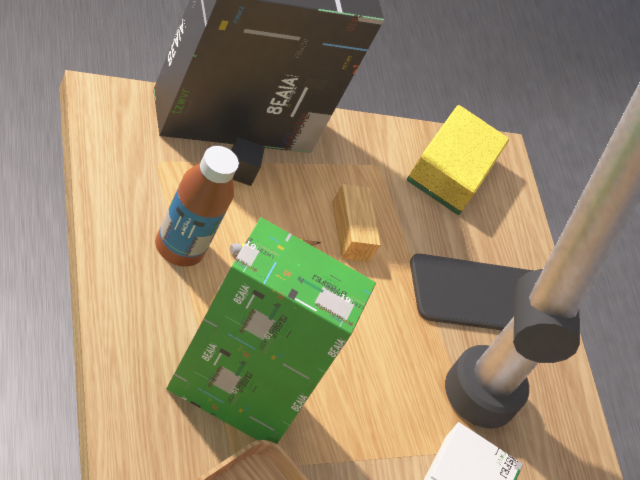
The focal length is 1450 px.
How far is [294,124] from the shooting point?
55.41 inches

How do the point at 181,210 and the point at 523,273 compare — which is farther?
the point at 523,273

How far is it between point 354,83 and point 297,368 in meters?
1.596

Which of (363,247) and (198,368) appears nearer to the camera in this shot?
(198,368)

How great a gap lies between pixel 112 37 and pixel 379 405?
1.401m

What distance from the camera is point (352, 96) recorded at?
266.2 centimetres

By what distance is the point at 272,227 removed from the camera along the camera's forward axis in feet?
3.694

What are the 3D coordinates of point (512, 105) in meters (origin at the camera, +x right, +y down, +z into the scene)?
(0.373, -0.260, 2.810)

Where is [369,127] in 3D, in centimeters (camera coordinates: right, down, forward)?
(5.1, -11.6, 150.2)

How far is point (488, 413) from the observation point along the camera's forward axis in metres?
1.295

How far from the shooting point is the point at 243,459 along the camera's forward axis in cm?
120.3

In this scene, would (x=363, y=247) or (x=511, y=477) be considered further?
(x=363, y=247)

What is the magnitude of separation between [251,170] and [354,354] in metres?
0.204

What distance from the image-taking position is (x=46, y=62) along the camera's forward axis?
8.008ft

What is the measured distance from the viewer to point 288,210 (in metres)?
1.392

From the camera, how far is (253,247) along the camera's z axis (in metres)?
1.107

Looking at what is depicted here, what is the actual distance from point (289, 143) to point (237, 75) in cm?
11.8

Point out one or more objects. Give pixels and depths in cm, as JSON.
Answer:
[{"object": "sponge", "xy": [458, 160], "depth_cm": 146.0}, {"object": "phone", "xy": [464, 291], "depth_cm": 139.9}]
